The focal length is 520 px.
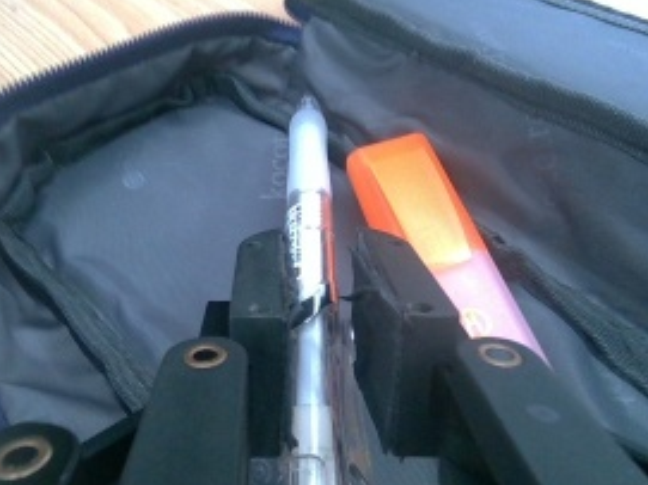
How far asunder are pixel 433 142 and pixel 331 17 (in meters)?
0.055

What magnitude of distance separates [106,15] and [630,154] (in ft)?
0.708

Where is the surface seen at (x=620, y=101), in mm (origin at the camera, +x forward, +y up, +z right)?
(132, 34, 71)

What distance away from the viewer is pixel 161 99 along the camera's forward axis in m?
0.173

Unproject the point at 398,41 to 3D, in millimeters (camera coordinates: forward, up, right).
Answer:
(161, 61, 22)

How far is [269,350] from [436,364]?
0.024 metres

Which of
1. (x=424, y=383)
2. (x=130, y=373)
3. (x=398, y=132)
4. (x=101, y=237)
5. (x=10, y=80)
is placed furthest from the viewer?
(x=10, y=80)

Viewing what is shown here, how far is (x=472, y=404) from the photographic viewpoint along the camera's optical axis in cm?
6.5

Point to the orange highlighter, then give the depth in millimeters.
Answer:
(422, 228), 131 millimeters

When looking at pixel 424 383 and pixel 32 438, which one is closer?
pixel 32 438

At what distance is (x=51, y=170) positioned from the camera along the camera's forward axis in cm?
15.5

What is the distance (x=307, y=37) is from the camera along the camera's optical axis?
177 millimetres

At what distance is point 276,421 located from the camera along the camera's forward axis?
7.8cm

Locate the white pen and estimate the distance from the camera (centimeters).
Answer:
[312,213], 10.9 centimeters

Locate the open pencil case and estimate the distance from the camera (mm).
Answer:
(130, 213), 151 mm

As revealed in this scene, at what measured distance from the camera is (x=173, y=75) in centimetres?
16.9

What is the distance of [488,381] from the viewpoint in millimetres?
66

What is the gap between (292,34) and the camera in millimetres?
179

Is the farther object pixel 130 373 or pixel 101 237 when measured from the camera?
pixel 101 237
